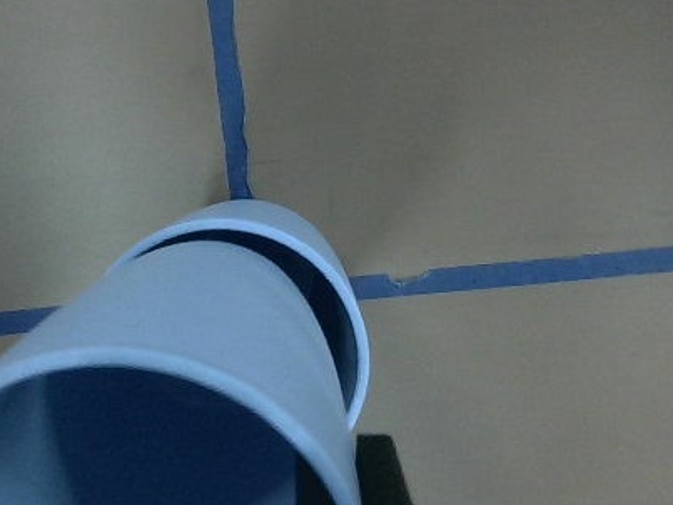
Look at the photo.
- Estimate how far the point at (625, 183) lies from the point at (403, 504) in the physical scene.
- 0.209 metres
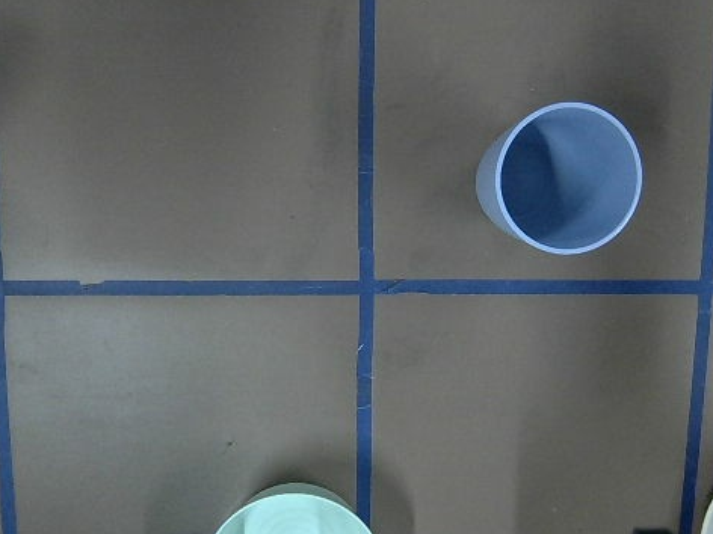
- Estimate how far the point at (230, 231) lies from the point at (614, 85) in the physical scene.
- 0.272 metres
